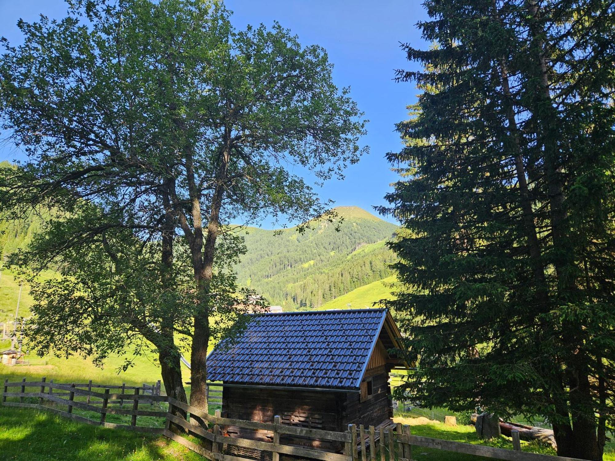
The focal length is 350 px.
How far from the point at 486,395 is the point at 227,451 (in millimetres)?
11115

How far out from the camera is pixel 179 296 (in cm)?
1121

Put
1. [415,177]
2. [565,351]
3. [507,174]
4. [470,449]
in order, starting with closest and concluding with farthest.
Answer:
[470,449], [565,351], [507,174], [415,177]

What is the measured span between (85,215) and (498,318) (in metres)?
15.0

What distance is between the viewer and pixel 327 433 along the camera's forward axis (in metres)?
9.16

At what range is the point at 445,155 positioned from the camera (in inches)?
523

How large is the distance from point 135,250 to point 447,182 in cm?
1251

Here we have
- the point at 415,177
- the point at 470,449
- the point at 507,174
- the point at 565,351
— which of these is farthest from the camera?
the point at 415,177

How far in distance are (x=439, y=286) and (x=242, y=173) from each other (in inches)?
342

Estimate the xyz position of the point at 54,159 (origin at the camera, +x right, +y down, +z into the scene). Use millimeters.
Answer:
(-8609, -2399, 11852)

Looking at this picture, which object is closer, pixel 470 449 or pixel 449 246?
pixel 470 449

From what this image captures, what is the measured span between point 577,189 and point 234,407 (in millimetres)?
14608

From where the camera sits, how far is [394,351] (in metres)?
11.7

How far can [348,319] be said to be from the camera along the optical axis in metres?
15.4

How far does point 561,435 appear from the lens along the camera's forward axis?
1002 cm

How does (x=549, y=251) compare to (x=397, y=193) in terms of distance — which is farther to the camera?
(x=397, y=193)

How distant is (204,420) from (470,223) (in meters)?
12.0

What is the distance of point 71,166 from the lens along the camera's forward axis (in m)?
12.1

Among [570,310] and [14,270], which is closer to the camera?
[570,310]

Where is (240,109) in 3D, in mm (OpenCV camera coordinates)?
(-2563, -4649, 13359)

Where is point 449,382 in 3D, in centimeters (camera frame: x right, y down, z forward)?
(409, 438, 1003)

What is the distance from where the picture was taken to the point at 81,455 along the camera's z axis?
10.2 m

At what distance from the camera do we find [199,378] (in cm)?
1307
